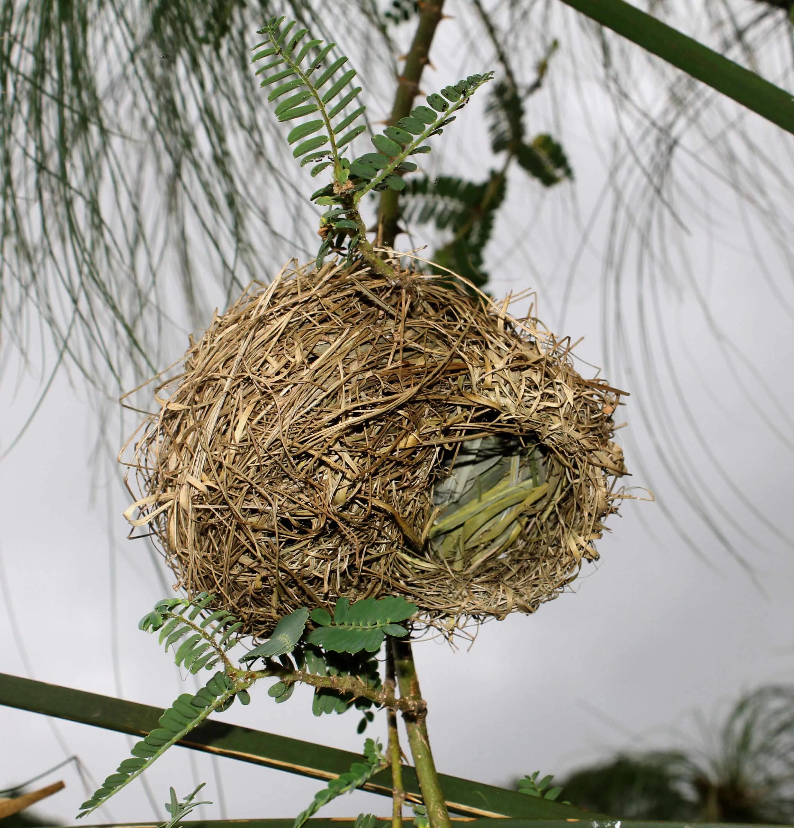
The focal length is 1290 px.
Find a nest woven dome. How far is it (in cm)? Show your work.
Pixel: (376, 454)
Edge pixels: (136, 446), (620, 459)
Span in the image = √((620 - 136)² + (459 - 446)²) = 484 px
Actual span ≈ 15.0 cm
Distance = focal length × actual span / span in the image = 1290 × 15.0 / 484 = 40.0 cm
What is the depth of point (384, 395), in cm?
38.8
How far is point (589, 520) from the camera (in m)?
0.427
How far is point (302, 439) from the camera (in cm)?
38.5
